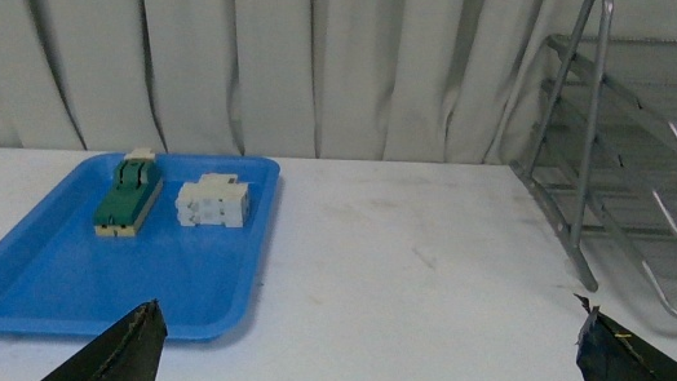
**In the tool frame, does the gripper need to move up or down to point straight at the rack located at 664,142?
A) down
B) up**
A

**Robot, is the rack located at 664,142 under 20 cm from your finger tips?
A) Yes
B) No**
B

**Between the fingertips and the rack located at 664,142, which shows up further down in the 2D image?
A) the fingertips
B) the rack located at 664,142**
A

